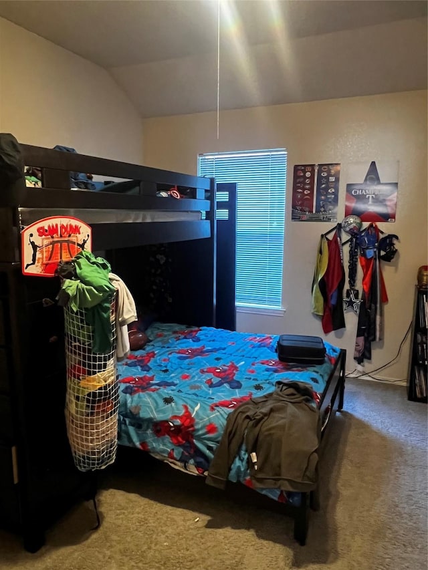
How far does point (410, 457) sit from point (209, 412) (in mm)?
1409

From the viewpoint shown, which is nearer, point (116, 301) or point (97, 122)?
point (116, 301)

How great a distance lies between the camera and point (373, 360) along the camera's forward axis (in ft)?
12.5

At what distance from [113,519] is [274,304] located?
2614 millimetres

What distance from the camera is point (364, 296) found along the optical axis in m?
3.74

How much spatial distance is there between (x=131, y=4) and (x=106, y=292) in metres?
2.14

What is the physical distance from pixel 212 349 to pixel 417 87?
2.64 meters

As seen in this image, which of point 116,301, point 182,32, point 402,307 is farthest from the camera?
point 402,307

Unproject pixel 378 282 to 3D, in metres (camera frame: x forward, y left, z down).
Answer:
(3.68, -1.44, -0.02)

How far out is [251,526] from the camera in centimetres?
202

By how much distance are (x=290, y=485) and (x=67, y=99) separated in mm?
3197

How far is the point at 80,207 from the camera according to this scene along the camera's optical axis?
6.36 feet

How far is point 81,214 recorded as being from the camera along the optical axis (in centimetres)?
202

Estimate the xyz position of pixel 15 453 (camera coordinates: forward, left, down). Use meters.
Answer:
(1.75, 0.83, 0.70)

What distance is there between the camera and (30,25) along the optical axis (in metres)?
2.92

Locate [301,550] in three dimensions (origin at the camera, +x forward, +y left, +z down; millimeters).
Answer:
(1879, -393, 1190)

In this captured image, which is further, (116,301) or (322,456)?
(322,456)

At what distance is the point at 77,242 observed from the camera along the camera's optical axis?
1868mm

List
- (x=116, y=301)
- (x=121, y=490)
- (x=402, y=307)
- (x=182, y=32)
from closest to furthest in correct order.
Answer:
(x=116, y=301) → (x=121, y=490) → (x=182, y=32) → (x=402, y=307)

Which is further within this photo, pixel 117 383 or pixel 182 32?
pixel 182 32

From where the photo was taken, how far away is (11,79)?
2873mm

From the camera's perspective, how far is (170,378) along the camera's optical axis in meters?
2.60

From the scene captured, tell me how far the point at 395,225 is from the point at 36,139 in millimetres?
2979
